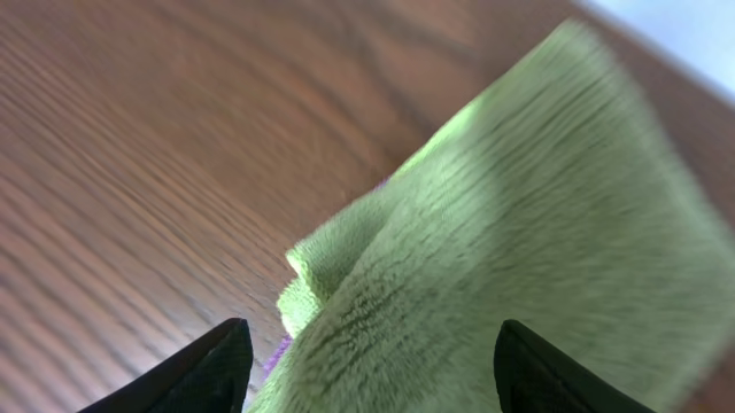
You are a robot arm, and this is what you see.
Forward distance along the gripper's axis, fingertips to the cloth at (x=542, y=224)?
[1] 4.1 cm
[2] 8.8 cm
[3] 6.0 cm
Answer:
[2]
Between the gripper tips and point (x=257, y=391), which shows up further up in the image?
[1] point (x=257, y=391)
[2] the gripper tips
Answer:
[2]
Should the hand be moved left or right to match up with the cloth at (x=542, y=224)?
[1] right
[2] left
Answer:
[1]
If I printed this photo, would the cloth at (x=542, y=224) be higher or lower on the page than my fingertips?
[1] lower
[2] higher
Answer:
[2]
